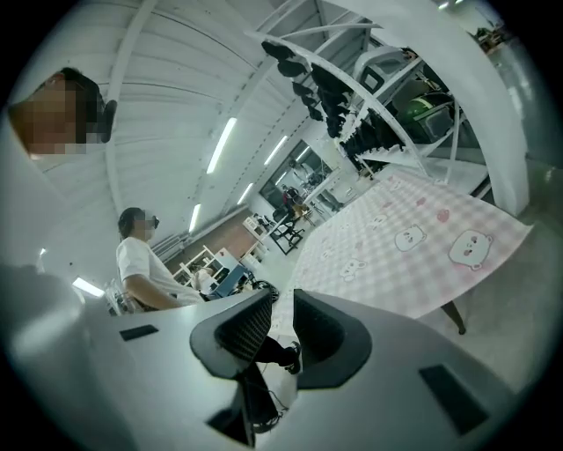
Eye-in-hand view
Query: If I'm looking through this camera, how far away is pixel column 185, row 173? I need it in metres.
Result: 2.385 m
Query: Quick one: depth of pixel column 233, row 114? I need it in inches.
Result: 78.1 in
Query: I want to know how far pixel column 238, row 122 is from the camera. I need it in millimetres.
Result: 2446 mm
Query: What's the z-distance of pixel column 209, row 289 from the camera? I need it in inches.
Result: 93.1 in
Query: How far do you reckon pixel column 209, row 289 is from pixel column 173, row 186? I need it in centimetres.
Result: 231.0 cm
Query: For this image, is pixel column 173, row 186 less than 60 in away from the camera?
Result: no
